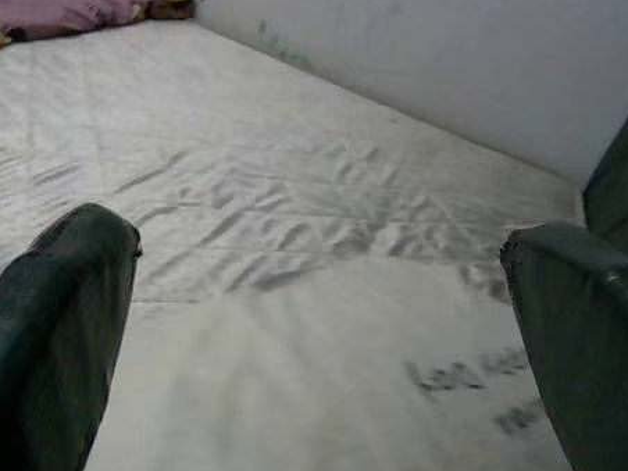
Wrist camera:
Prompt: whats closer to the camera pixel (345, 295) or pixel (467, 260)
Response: pixel (345, 295)

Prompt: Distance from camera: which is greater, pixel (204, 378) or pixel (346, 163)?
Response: pixel (346, 163)

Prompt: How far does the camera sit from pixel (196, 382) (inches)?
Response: 13.3 inches

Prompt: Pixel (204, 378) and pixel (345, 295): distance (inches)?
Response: 6.1 inches

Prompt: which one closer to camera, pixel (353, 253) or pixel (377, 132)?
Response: pixel (353, 253)

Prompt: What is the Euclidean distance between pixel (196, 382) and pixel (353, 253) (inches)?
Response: 19.3 inches

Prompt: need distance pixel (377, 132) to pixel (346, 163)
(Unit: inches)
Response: 7.8 inches

